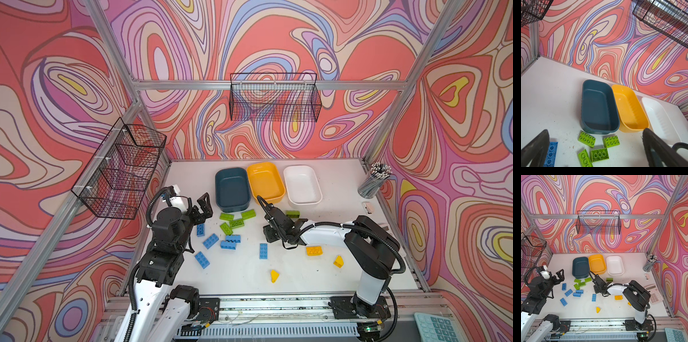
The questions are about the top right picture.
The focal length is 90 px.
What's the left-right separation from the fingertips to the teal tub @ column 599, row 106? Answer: 2.8 cm right
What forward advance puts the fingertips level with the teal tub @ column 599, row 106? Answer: 31.2 cm
